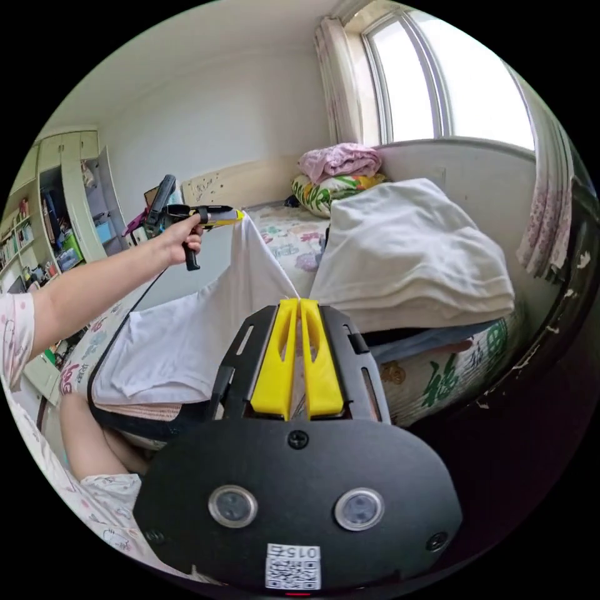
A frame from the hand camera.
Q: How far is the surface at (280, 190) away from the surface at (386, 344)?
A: 240.6cm
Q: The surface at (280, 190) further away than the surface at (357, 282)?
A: yes
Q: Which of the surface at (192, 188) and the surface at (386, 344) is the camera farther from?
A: the surface at (192, 188)
